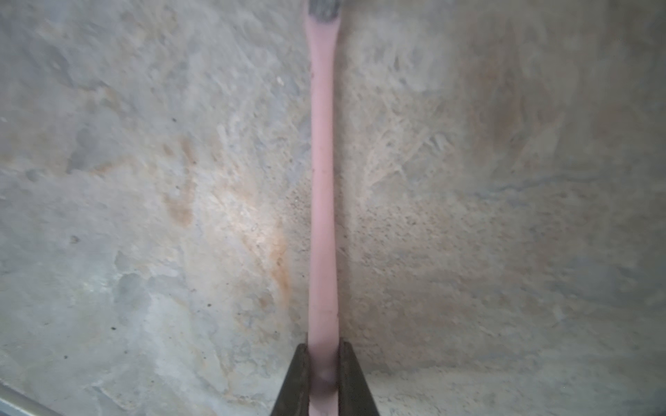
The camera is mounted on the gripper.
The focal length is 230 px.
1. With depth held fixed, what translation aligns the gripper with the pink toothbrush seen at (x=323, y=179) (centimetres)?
Go 0.0 cm left and 6.4 cm up.
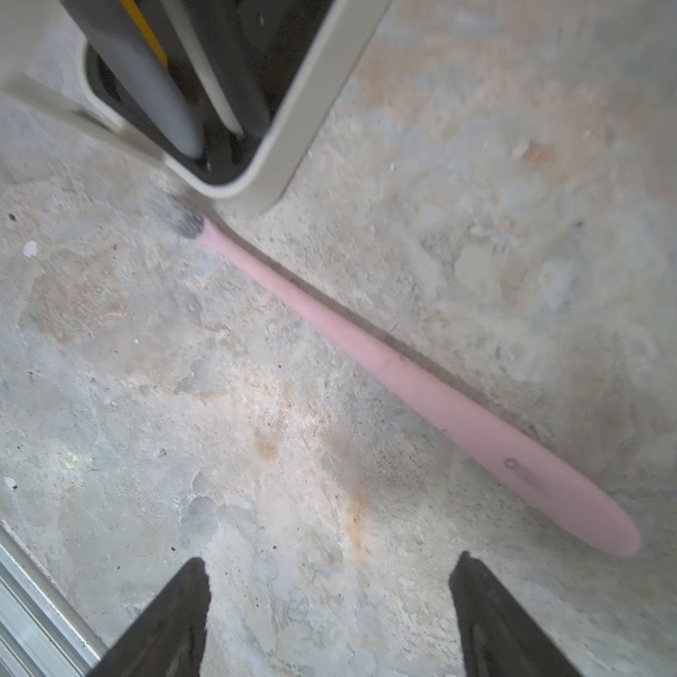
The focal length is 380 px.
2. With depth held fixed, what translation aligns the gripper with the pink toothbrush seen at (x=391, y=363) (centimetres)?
Go 2.0 cm right and 2.9 cm up.
